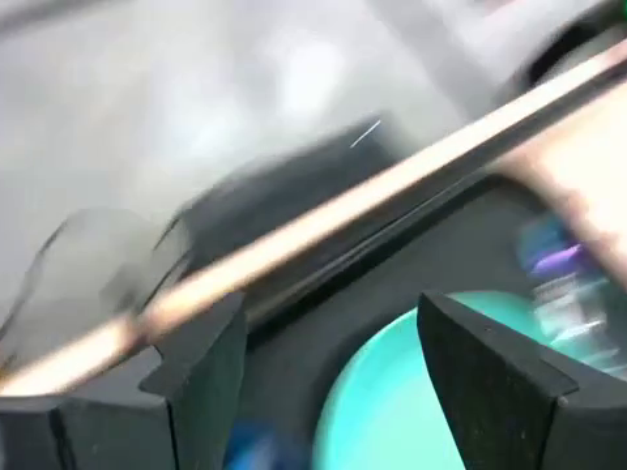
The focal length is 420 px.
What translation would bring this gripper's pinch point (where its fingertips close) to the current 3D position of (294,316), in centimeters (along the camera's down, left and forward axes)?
(4.5, 2.2, 22.5)

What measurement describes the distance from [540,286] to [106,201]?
1190 millimetres

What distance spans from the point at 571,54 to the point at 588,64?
0.046 meters

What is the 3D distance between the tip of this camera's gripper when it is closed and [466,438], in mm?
41

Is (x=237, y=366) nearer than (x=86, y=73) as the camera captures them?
Yes

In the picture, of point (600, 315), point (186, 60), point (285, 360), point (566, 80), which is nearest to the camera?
point (285, 360)

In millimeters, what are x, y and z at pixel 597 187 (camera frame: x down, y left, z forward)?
(-46, -273, 413)

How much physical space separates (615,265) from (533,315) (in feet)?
0.348

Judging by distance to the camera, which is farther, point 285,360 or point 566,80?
point 566,80

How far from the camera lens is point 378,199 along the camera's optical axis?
35.6cm

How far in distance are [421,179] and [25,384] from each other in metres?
0.337

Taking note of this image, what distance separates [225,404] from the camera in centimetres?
8.6

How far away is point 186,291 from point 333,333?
0.119 metres

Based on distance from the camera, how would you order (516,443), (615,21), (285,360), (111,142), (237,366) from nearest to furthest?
(516,443) → (237,366) → (285,360) → (615,21) → (111,142)

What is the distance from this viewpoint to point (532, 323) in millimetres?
349

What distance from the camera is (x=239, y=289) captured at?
0.321 metres

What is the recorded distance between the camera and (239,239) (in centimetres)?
36.6

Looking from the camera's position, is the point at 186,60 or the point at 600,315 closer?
the point at 600,315

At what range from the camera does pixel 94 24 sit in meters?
1.393

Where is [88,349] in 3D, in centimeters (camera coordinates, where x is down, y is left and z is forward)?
(8.2, 16.1, 29.4)

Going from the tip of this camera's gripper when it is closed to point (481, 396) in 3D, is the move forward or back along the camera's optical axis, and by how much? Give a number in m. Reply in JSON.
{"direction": "back", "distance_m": 0.031}

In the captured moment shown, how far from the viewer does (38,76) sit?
1.311 metres

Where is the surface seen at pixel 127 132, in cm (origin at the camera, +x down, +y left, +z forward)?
(-32.1, 58.3, 130.4)

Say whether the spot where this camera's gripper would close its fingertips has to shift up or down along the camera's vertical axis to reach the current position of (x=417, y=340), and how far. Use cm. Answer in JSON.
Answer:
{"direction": "down", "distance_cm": 6.1}

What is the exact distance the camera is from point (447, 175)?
0.366 m

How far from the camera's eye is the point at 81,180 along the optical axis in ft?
4.064

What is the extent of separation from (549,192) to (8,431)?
1.460 ft
